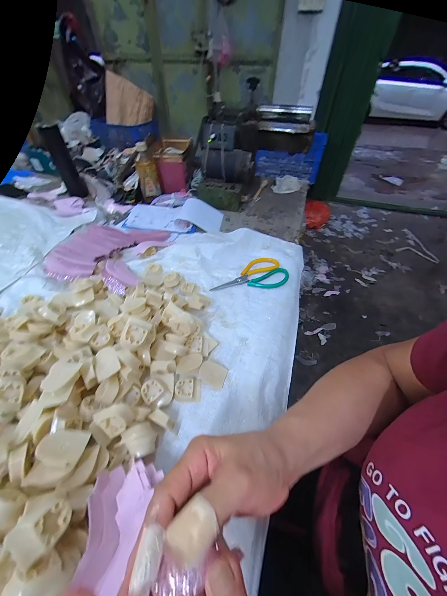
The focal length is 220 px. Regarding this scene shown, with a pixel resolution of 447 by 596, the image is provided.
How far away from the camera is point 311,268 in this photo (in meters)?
1.62

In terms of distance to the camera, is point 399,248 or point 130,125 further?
point 130,125

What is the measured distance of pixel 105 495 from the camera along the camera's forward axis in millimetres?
233

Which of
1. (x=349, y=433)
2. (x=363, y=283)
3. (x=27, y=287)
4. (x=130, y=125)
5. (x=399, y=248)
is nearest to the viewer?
(x=349, y=433)

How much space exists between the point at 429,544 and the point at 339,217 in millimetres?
2424

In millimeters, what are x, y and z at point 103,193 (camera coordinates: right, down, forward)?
(-439, -382, 807)

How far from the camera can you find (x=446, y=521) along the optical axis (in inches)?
5.48

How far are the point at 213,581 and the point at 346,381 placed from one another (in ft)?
0.68

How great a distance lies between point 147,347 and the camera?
1.153 feet

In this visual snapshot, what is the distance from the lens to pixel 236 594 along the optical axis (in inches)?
5.01

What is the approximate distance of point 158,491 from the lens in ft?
0.52

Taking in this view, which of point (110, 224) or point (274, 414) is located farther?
point (110, 224)

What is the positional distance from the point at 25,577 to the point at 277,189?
1.01 m

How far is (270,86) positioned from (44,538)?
95.88 inches

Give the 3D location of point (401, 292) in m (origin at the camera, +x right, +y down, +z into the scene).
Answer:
(1.212, -0.039, 1.505)

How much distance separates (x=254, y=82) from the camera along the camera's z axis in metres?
0.67

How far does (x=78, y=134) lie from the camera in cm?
92.6

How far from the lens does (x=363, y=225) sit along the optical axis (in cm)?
209.6

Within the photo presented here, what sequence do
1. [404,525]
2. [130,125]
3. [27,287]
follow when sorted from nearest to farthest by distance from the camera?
[404,525], [27,287], [130,125]

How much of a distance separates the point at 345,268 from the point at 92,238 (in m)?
1.65

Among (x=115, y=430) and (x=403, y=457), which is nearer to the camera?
(x=403, y=457)

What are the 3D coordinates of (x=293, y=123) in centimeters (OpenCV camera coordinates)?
(21.7, -54.4, 68.7)

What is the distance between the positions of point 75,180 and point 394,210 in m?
2.75
